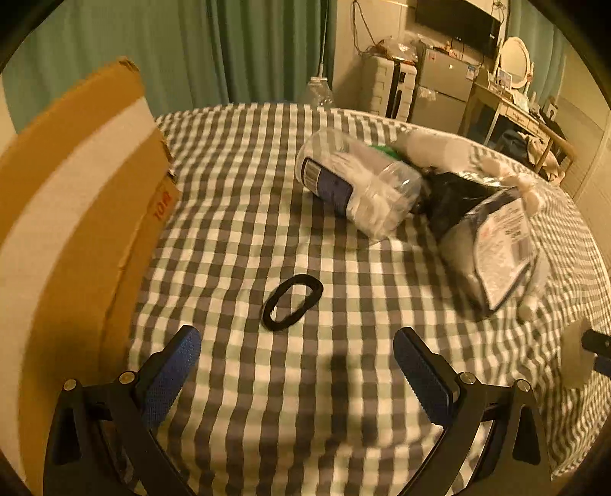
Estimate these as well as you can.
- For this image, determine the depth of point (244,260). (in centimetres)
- 16.8 cm
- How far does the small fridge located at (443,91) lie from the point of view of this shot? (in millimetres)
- 944 mm
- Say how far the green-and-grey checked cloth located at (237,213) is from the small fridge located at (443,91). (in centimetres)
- 155.9 cm
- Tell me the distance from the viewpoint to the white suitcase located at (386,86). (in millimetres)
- 1017 mm
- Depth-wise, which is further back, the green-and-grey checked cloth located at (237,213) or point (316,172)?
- the green-and-grey checked cloth located at (237,213)
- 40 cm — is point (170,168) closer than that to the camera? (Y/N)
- Y
